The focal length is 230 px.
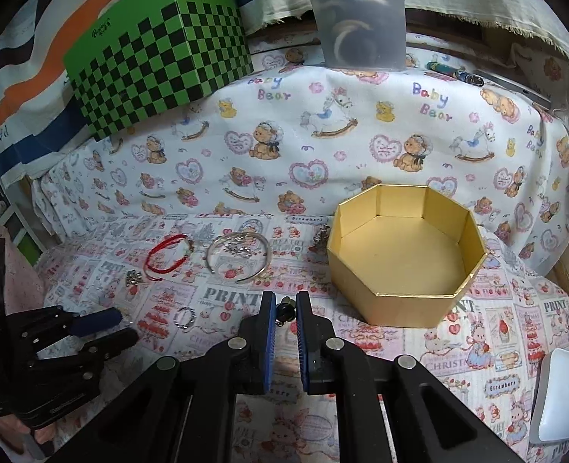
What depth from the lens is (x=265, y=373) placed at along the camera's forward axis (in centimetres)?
6.9

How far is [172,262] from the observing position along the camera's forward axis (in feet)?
0.74

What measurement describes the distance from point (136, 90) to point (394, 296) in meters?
0.26

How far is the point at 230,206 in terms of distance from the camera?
0.27 m

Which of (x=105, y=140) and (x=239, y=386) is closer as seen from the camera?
(x=239, y=386)

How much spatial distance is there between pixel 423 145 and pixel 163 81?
0.734ft

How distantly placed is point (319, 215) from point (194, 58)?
0.19 m

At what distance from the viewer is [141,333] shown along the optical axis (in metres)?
0.17

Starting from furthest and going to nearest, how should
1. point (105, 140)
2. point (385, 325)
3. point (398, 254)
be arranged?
point (105, 140), point (398, 254), point (385, 325)

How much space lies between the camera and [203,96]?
15.5 cm

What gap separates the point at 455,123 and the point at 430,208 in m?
0.09

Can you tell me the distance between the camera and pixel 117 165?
0.25 meters

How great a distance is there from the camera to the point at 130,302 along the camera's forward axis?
0.625 feet

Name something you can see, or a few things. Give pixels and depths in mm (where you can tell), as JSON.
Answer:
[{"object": "white tray", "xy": [558, 395]}, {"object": "translucent plastic container", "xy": [361, 26]}, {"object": "empty gold octagonal box", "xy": [406, 289]}, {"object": "green checkered box", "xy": [160, 57], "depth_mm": 127}]

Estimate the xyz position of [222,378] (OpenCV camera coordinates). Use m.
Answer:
(-0.019, 0.045, 0.059)

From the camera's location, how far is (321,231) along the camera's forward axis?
0.730ft

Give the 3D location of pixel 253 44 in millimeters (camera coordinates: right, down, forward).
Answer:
(-38, -229, 217)

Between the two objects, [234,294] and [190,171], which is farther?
[190,171]
